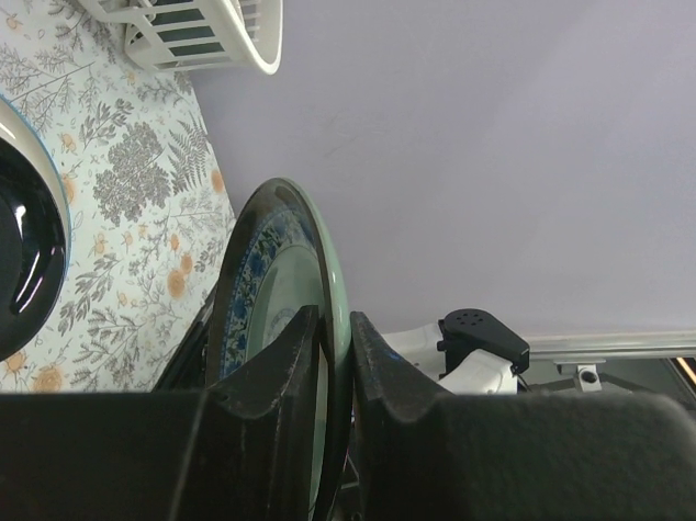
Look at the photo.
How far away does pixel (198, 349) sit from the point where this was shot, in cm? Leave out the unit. 58.3
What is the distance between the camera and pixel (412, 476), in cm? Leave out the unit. 4.6
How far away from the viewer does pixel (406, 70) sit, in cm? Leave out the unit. 65.2
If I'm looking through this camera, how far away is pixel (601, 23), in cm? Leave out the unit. 58.9
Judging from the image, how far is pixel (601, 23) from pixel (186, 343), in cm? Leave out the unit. 70.9
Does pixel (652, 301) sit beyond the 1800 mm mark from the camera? Nope.
